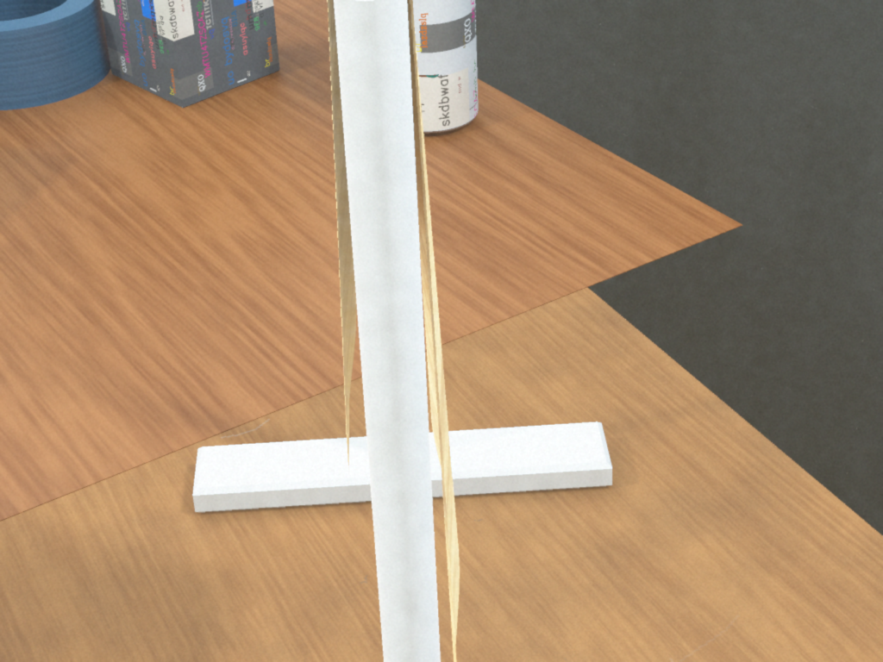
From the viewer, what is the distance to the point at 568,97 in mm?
1446

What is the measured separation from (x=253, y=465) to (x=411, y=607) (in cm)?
42.6

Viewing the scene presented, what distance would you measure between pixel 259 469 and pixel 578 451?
12.3 centimetres

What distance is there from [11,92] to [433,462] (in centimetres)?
44.1

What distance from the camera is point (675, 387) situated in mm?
688

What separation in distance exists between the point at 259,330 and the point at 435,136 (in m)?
0.209

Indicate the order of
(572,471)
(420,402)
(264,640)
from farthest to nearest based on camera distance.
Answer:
(572,471) → (264,640) → (420,402)

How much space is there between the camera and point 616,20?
4.389ft

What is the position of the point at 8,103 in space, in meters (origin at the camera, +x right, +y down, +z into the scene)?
(-0.251, -0.131, 0.948)

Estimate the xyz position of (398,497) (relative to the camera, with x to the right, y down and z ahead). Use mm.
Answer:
(-5, 21, 203)

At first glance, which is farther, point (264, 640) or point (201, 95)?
point (201, 95)

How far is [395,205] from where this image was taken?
0.181 meters

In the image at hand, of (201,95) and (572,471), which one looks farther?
(201,95)

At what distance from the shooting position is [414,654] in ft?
0.713

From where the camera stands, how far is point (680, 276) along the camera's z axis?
53.46 inches

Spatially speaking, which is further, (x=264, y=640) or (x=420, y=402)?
(x=264, y=640)

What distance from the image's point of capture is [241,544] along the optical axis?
0.611 meters

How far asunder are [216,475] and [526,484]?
119 mm

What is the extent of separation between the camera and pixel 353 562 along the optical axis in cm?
60.0

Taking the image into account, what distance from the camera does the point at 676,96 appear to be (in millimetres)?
1288

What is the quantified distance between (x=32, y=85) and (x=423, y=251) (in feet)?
1.988

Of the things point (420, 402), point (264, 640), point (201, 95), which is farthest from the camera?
point (201, 95)

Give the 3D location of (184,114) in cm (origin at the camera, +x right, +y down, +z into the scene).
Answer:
(-14.7, -12.4, 93.6)
